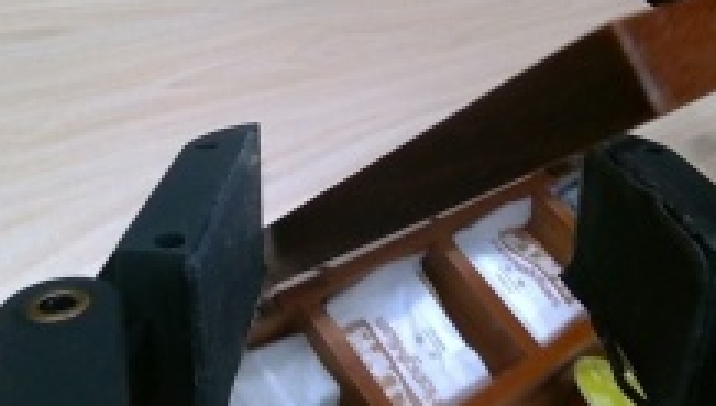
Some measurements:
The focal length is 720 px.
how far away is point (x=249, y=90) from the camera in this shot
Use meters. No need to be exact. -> about 0.38 meters
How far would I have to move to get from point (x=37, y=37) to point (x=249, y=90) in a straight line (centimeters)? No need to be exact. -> about 11 centimeters
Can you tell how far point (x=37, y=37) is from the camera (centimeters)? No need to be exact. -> about 36 centimeters
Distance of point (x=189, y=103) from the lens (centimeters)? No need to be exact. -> about 36 centimeters
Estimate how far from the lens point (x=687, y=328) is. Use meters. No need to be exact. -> about 0.08 meters
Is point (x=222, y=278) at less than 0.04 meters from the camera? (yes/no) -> no
